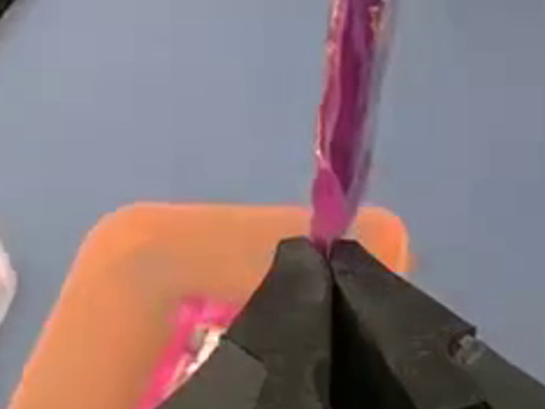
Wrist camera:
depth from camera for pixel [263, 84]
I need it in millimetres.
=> 443
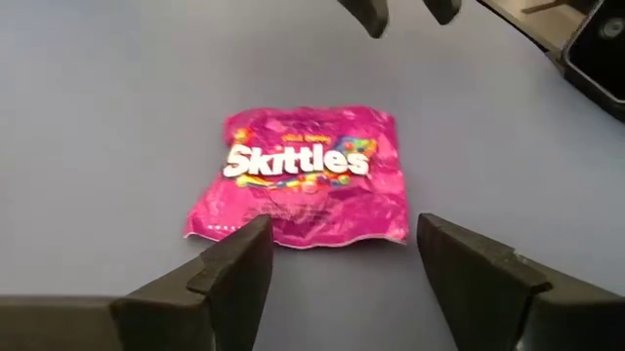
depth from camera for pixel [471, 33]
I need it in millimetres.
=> 195
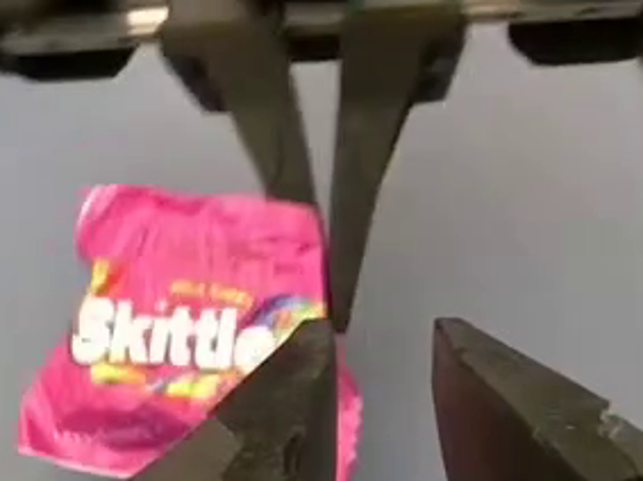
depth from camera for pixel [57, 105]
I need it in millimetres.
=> 327
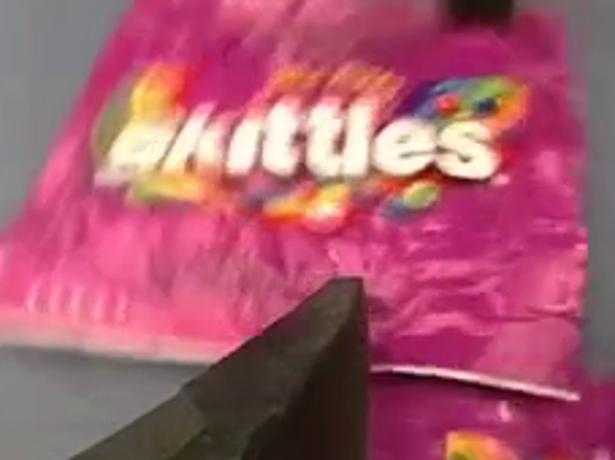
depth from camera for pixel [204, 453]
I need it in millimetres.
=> 67
